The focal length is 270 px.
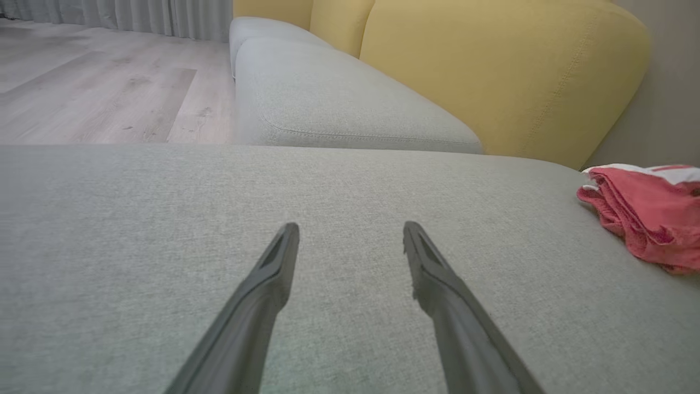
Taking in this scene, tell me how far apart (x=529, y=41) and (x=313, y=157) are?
62.9 centimetres

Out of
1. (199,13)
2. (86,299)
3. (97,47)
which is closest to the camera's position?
(86,299)

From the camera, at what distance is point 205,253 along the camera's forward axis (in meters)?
0.159

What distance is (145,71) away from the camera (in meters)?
1.597

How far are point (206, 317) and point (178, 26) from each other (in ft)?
11.948

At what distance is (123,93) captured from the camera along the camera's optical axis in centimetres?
127.8

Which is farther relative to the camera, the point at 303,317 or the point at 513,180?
the point at 513,180

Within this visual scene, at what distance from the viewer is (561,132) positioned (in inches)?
24.33

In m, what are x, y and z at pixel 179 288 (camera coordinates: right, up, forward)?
(-0.090, -0.041, 0.138)

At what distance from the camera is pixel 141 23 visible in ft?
8.402

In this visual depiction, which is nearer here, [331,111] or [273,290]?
[273,290]

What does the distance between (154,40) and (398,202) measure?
10.531ft

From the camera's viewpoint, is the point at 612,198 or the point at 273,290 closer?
the point at 273,290

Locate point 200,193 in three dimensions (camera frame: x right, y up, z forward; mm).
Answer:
(-116, 12, 204)

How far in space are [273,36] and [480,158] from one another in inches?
51.63

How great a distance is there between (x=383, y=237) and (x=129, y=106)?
1487mm

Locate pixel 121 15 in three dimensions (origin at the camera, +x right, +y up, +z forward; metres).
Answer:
(-2.247, 1.908, 2.468)

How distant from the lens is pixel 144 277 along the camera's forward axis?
139 mm

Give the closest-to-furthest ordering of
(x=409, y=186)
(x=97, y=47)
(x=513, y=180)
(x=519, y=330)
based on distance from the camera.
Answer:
(x=519, y=330) < (x=409, y=186) < (x=513, y=180) < (x=97, y=47)

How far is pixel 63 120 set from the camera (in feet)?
3.177

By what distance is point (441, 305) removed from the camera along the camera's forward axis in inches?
2.90

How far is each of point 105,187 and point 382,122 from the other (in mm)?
467

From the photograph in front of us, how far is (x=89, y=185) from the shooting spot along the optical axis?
0.629 feet
